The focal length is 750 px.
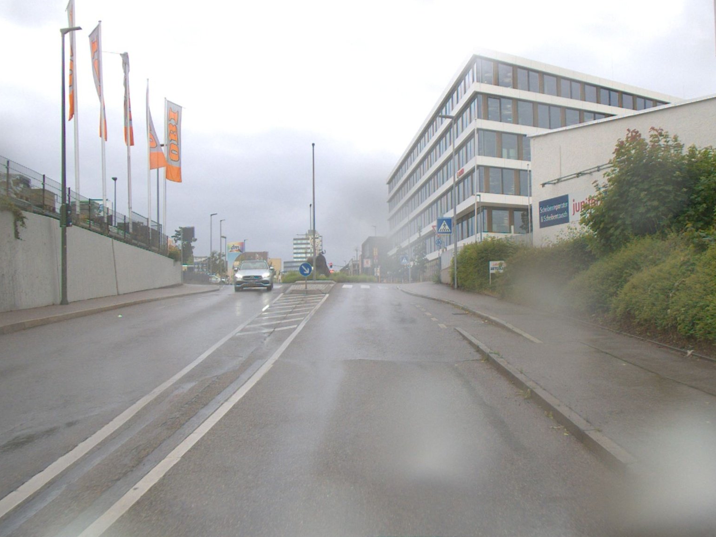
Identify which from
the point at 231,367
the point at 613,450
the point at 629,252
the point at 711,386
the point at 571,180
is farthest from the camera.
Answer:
the point at 571,180

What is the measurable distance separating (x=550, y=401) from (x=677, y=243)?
8718 mm

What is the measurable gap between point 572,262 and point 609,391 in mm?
13397

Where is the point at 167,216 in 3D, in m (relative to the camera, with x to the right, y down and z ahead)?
(-10.73, -2.79, 43.03)

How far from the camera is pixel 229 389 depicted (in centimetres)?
924

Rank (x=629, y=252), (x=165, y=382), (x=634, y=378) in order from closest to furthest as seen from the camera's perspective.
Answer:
(x=634, y=378), (x=165, y=382), (x=629, y=252)

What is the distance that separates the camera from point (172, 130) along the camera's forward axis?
43774 millimetres

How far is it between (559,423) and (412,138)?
3008 centimetres

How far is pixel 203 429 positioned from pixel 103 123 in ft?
88.8

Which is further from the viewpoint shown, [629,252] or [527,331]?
[629,252]

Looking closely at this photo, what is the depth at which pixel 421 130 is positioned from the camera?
119ft

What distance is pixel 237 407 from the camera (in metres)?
8.06

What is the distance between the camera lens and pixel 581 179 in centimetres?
2696

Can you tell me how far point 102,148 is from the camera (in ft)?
103

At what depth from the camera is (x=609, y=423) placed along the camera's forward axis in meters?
6.51

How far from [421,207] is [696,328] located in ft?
85.6

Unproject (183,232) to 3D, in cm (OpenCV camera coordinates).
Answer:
(-1034, -202, 4524)

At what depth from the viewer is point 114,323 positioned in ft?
59.2

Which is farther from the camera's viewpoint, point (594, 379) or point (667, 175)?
point (667, 175)

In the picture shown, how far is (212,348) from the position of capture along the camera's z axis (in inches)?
527

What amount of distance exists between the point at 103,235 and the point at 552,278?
58.6 feet

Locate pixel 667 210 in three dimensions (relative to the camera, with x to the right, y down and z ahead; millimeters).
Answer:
(7186, -1272, 17226)

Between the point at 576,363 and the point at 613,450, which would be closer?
the point at 613,450
